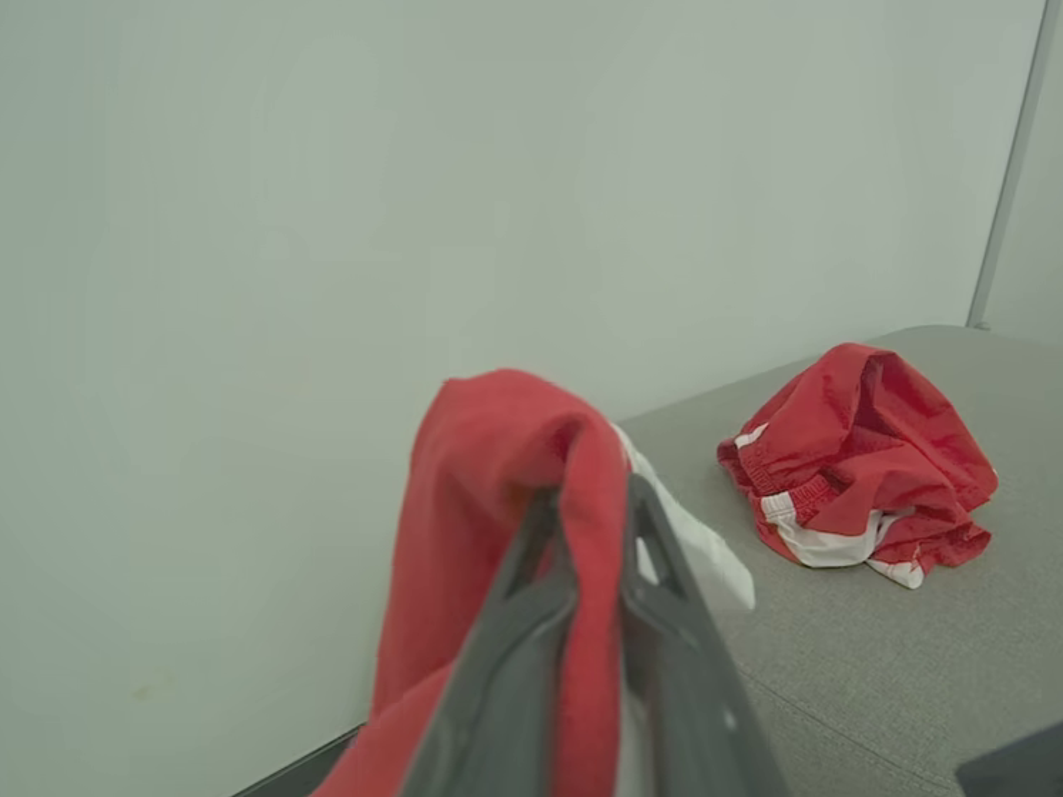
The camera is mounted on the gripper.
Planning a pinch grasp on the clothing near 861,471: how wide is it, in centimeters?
18.2 centimeters
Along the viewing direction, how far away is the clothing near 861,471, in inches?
19.9 inches
